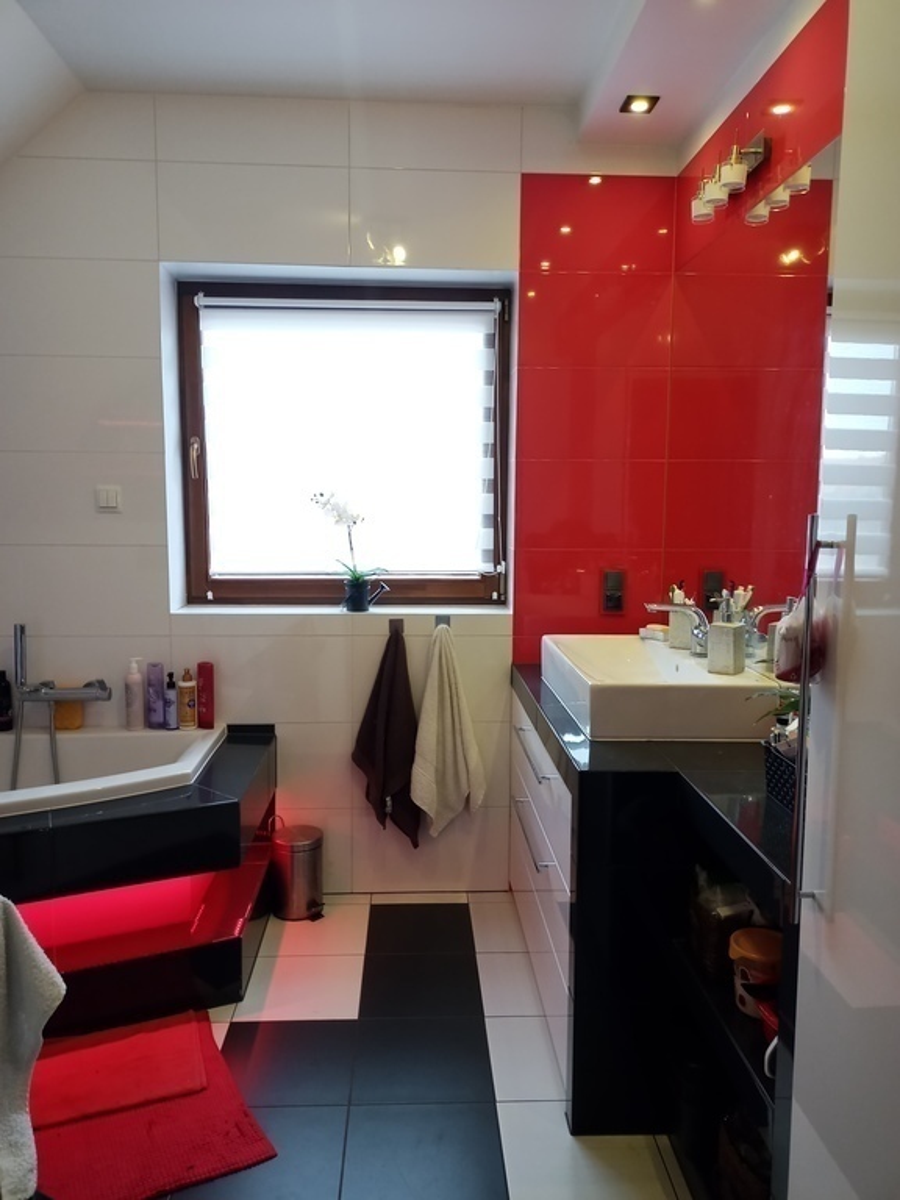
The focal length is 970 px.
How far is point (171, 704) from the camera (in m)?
3.179
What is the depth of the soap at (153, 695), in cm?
320.1
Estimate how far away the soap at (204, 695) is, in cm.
320.8
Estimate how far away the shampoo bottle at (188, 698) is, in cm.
317.1
